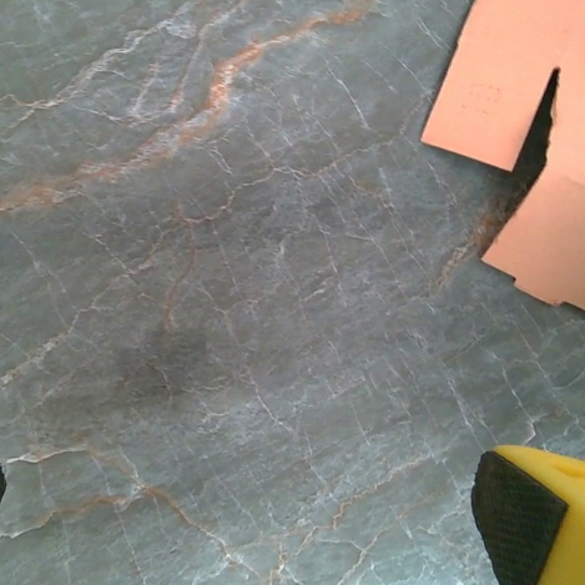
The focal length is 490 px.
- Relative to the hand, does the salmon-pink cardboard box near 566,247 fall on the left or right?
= right
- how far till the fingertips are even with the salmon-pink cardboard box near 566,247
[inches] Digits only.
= 3.9
